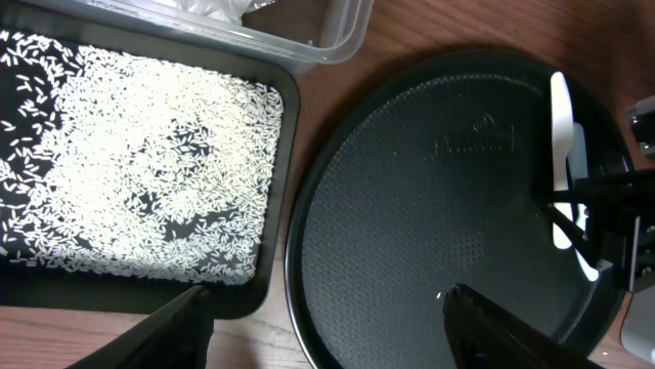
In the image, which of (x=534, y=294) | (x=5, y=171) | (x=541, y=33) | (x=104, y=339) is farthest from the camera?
(x=534, y=294)

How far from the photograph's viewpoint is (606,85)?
1.089 ft

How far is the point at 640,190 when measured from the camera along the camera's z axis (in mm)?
232

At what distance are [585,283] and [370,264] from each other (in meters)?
0.249

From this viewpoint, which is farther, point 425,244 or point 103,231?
point 425,244

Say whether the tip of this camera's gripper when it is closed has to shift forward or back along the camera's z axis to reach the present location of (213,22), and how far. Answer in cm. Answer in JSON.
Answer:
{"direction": "forward", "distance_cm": 9.7}

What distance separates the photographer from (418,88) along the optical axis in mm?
283

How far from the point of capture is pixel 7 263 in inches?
9.38

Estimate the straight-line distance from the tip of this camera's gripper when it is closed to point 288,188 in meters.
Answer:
0.191

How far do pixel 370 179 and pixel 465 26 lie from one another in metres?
0.160

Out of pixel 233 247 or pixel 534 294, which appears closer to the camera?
pixel 233 247

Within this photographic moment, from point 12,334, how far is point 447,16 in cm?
44.5

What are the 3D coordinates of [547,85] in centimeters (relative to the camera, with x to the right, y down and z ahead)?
(20.0, -9.2, 30.6)

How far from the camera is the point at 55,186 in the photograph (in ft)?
0.786

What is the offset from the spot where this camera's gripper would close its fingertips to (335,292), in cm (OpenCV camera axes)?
(0.4, 6.2, 20.1)

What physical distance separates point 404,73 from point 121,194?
242 millimetres

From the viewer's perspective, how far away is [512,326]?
68 millimetres

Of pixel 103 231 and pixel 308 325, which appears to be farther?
pixel 308 325

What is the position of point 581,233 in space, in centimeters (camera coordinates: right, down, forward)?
(20.9, 4.0, 27.5)

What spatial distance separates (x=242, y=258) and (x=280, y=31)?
0.186 m

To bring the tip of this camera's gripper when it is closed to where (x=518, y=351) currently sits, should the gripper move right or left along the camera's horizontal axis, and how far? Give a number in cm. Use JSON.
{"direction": "right", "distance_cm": 3.7}

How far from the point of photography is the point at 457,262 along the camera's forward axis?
0.319 m

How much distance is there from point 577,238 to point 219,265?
29.8cm

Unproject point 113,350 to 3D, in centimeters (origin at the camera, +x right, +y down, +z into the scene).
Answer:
(-4.0, 3.0, 6.0)

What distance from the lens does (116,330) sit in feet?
0.918

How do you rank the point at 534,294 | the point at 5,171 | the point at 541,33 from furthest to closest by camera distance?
1. the point at 534,294
2. the point at 541,33
3. the point at 5,171

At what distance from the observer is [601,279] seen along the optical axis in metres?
0.358
